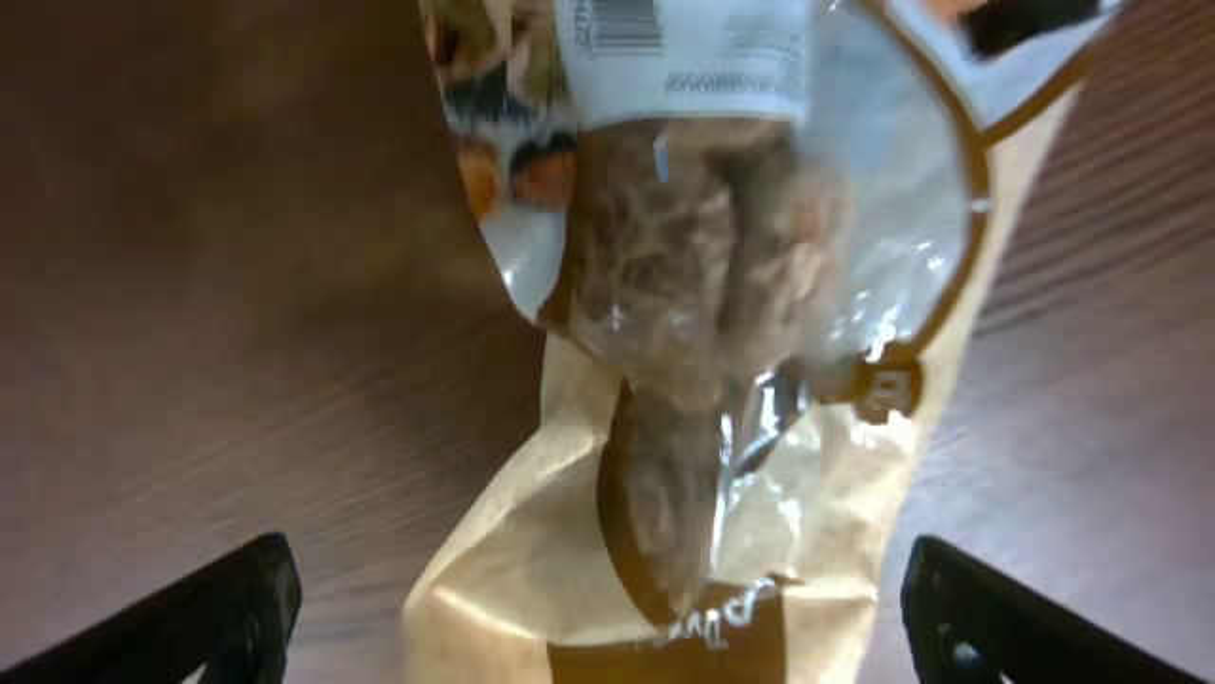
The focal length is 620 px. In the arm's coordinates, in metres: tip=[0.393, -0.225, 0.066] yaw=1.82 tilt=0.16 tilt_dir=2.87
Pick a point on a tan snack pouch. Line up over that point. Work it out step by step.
Tan snack pouch: at (722, 325)
Going straight down, the gripper lands at: (589, 463)
Error right in the image ≈ 0.024 m
Error up in the image ≈ 0.031 m
Image right, in the arm's axes = (cos(yaw), sin(yaw)) = (cos(1.82), sin(1.82)) = (-0.247, 0.969)
Image up, in the arm's axes = (-sin(yaw), cos(yaw)) = (-0.969, -0.247)
Move = error right × image right + error up × image up = 0.024 × (-0.247, 0.969) + 0.031 × (-0.969, -0.247) = (-0.036, 0.016) m
New position = tip + move = (0.393, -0.225) + (-0.036, 0.016) = (0.357, -0.209) m
Distance to move = √((-0.036)² + 0.016²) = 0.039 m
Already lined up (within 0.02 m)? 0.039 ≥ 0.02, so no
